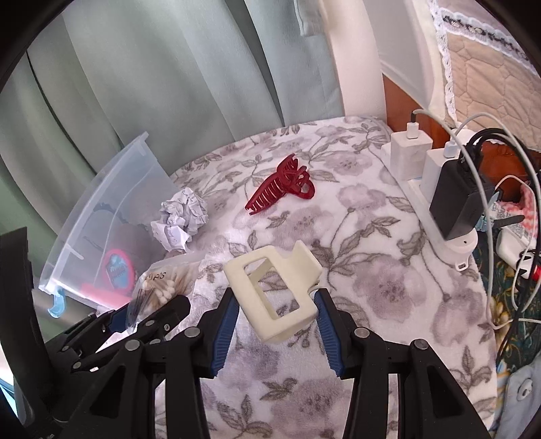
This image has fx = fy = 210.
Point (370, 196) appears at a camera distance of 23.4 cm.
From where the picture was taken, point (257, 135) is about 40.8 cm away.
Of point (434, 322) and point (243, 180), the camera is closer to point (434, 322).
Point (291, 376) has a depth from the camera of 15.5 cm.
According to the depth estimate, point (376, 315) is 15.9 cm from the camera.
